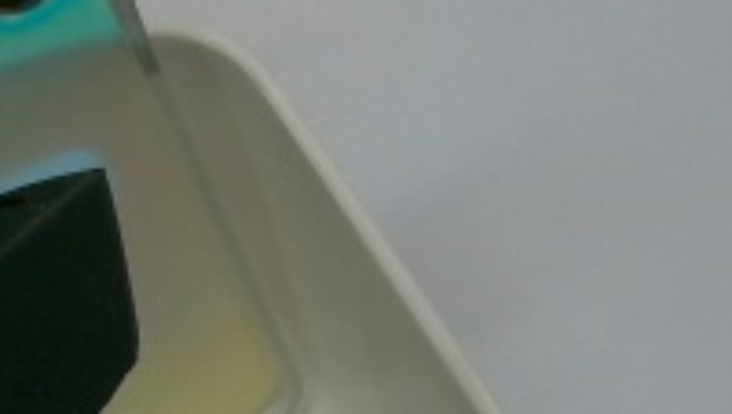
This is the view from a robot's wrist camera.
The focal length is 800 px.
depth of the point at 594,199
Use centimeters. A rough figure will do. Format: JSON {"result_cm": 24}
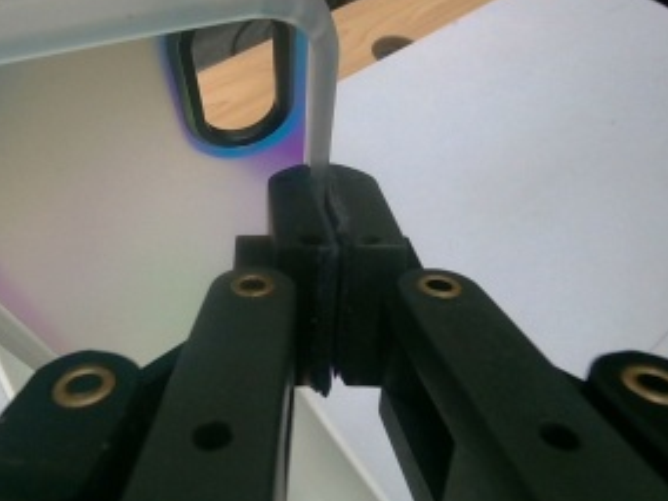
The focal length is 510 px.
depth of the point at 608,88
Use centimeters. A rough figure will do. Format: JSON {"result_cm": 46}
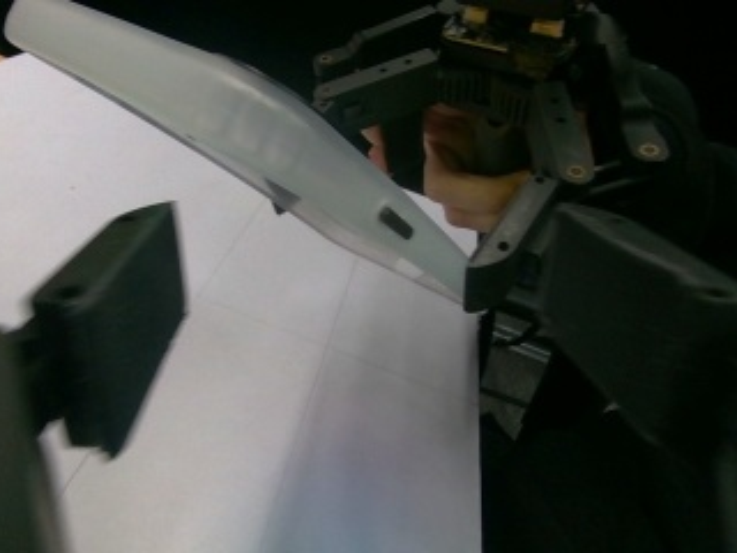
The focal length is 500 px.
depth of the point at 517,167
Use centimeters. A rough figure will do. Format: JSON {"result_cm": 23}
